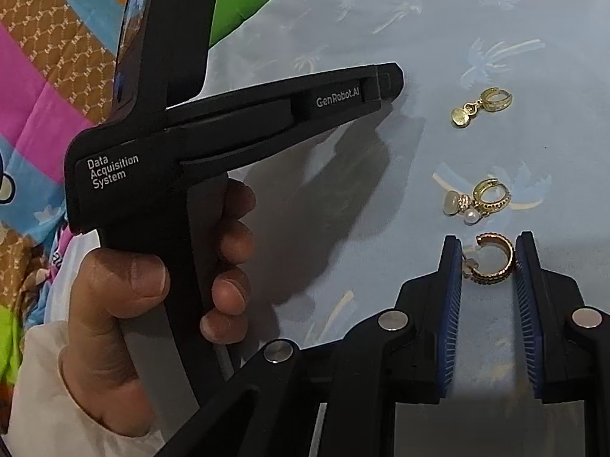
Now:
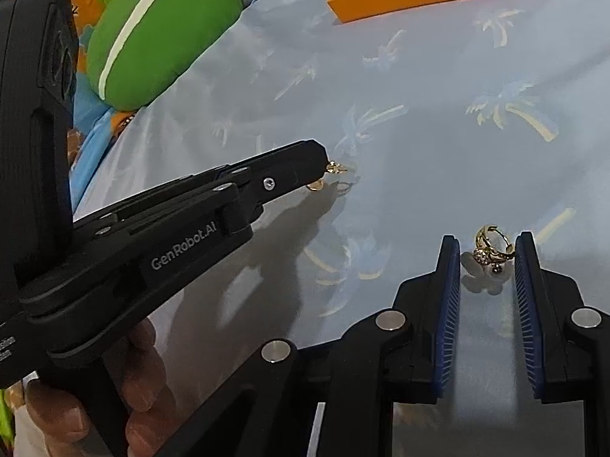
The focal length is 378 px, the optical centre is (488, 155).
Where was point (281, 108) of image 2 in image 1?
[383, 41]
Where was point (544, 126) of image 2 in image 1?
out of view
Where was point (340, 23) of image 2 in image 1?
out of view
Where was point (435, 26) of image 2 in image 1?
out of view
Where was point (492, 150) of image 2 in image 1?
out of view
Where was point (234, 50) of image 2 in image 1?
out of view
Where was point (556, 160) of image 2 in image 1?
out of view
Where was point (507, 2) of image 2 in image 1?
out of view
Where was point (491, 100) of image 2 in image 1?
out of view
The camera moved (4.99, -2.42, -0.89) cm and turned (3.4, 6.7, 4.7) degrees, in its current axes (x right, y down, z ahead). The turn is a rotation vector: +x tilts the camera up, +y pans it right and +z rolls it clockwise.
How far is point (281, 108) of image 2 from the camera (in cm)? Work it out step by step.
Match in image 1: (383, 41)
Lens distortion: too large to triangulate
Estimated depth: about 26.7 cm
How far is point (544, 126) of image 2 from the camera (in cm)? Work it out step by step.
Match in image 1: out of view, so can't triangulate
Estimated depth: about 18.1 cm
